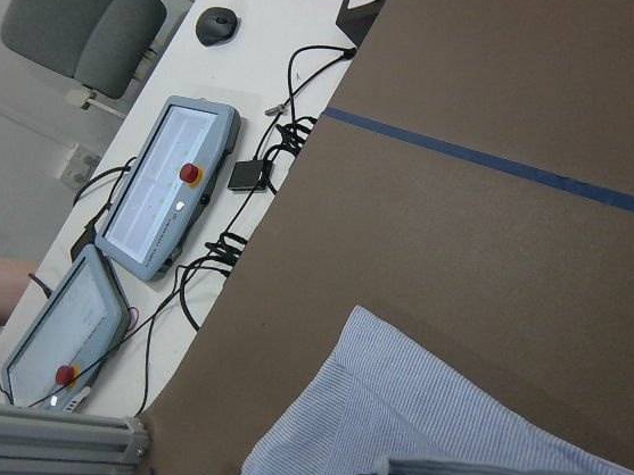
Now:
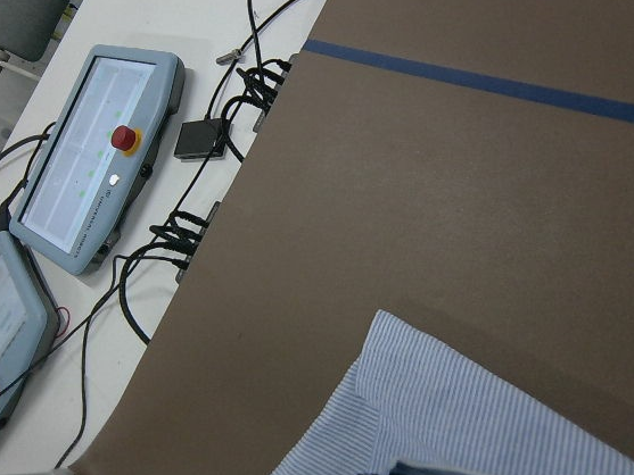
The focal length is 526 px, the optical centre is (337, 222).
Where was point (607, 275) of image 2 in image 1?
[504, 285]
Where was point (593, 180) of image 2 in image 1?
[503, 219]
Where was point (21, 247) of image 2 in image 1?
[103, 257]
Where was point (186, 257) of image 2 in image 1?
[231, 268]
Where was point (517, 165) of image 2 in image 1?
[457, 207]
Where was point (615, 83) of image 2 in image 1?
[524, 152]
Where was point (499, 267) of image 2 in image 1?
[438, 278]
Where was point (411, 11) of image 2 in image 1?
[399, 91]
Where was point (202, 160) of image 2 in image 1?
[248, 193]
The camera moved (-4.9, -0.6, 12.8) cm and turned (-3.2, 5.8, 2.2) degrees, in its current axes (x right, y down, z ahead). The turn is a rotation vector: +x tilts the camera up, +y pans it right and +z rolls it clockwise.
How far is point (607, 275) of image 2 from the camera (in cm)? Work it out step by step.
Match in image 1: (504, 285)
Lens distortion: small
Without the rotation = (504, 285) rotated by (3.2, -5.8, -2.2) degrees = (448, 249)
Disparity in x = 448 - 607 = -159 px
Pixels from centre = 448 - 337 = 111 px
Depth = (focal length × move right - pixels from centre × move ahead) / disparity = (526 × (-4.9) - 111 × 12.8) / (-159) = (-2577.4 - 1420.8) / (-159) = -3998.2 / (-159) = 25.1 cm
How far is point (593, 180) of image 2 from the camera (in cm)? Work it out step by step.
Match in image 1: (503, 219)
Lens distortion: small
Without the rotation = (503, 219) rotated by (3.2, -5.8, -2.2) degrees = (446, 185)
Disparity in x = 446 - 593 = -147 px
Pixels from centre = 446 - 337 = 109 px
Depth = (focal length × move right - pixels from centre × move ahead) / disparity = (526 × (-4.9) - 109 × 12.8) / (-147) = (-2577.4 - 1395.2) / (-147) = -3972.6 / (-147) = 27.0 cm
